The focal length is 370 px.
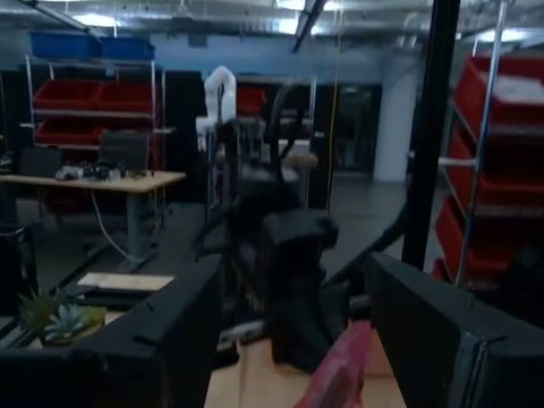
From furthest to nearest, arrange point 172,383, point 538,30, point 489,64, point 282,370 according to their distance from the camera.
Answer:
point 538,30 → point 489,64 → point 282,370 → point 172,383

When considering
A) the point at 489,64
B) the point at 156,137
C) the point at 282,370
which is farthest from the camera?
the point at 156,137

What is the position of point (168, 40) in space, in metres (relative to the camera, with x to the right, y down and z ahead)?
(-1.309, -2.063, 4.568)

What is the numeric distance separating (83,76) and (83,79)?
13.9 centimetres

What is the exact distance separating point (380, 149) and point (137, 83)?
10.101 feet

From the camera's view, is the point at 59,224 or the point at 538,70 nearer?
the point at 538,70

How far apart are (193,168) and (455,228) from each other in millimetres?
2693

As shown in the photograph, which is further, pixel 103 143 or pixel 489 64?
pixel 103 143

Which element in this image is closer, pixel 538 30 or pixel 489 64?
pixel 489 64

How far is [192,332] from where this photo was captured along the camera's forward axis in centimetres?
7.3

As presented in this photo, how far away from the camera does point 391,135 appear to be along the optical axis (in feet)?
15.97

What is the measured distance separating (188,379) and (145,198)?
10.622 ft

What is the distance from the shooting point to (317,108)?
439.9cm

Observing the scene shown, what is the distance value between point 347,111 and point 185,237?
104.58 inches

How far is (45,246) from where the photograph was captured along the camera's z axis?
10.350ft

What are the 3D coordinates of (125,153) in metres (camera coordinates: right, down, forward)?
(-1.269, -0.436, 3.117)

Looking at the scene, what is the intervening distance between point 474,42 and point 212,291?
4334 mm

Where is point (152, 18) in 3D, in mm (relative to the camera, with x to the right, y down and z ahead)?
(-1425, -2205, 4302)

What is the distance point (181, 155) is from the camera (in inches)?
147.41

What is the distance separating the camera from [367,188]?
5.03 meters

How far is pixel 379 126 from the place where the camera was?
4830 millimetres

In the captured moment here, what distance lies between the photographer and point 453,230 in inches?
66.55

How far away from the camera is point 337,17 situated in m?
4.57
